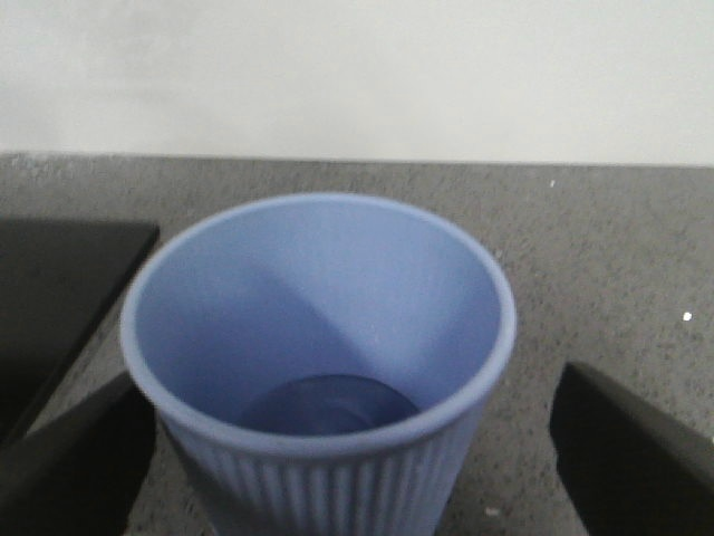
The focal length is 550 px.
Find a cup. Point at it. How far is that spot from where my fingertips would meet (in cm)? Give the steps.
Where the fingertips would meet: pixel (367, 405), depth ≈ 11.7 cm
Cup: pixel (281, 290), depth ≈ 16.1 cm
Forward = object depth − fingertip depth = 16.1 − 11.7 = 4.4 cm
Right of the fingertips ≈ -2.4 cm
Down from the fingertips ≈ -2.1 cm
Total distance = √(forward² + right² + down²) = √(4.4² + (-2.4)² + (-2.1)²) = 5.4 cm
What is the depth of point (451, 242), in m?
0.137
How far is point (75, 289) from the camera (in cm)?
28.8
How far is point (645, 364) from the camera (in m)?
0.262
